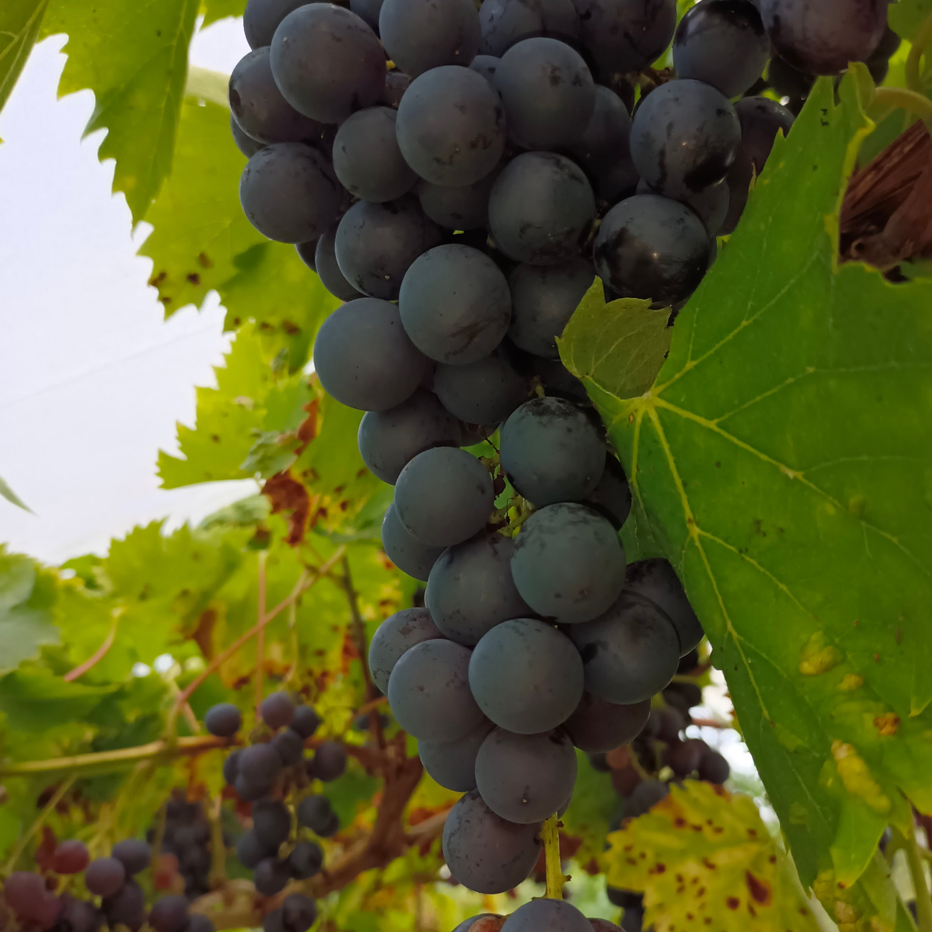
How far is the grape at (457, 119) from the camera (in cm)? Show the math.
Edge pixels: (450, 65), (450, 187)
Actual span: about 2.2 cm
Span in the image = 187 - 65 = 122 px
Focal length: about 1050 px
Depth = focal length * actual span / span in the image = 1050 * 2.2 / 122 = 18.9 cm
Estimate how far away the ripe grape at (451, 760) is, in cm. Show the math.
Edge pixels: (418, 752), (493, 727)
Actual span: about 1.6 cm
Span in the image = sqrt((493 - 418)^2 + (752 - 727)^2) = 79 px
Depth = focal length * actual span / span in the image = 1050 * 1.6 / 79 = 21.3 cm
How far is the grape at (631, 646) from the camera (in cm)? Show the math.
Edge pixels: (584, 687), (674, 627)
Actual span: about 2.0 cm
Span in the image = sqrt((674 - 584)^2 + (687 - 627)^2) = 108 px
Depth = focal length * actual span / span in the image = 1050 * 2.0 / 108 = 19.4 cm
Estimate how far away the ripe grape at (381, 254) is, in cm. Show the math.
Edge pixels: (415, 199), (349, 283)
Actual span: about 2.2 cm
Span in the image = sqrt((415 - 349)^2 + (283 - 199)^2) = 107 px
Depth = focal length * actual span / span in the image = 1050 * 2.2 / 107 = 21.6 cm
